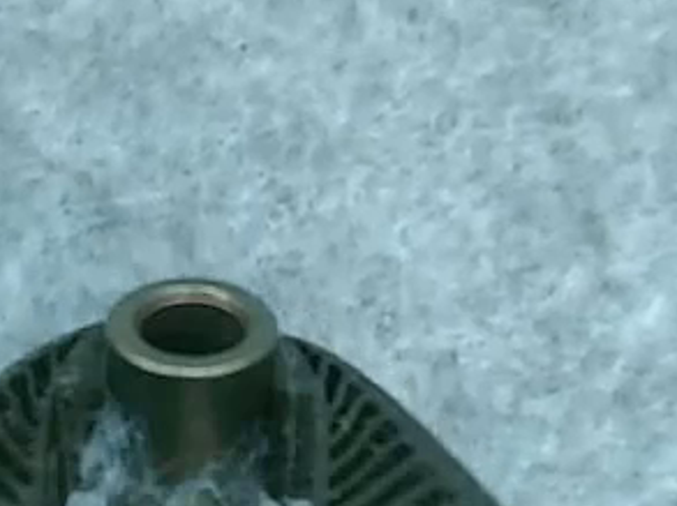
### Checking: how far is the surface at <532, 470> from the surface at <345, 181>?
Around 4.5 cm.

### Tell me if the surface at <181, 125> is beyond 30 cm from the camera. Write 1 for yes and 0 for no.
0

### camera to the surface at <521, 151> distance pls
Around 14.1 cm.

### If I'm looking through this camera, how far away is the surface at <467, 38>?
Around 14.0 cm.

